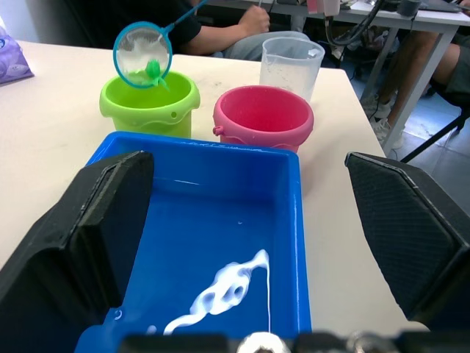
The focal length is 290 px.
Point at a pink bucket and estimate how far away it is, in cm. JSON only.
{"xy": [258, 115], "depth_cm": 38.8}
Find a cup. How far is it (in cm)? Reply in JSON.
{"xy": [291, 62], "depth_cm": 39.0}
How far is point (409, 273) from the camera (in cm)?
6.8
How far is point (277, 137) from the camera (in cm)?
29.2
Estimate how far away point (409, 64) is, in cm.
113.1
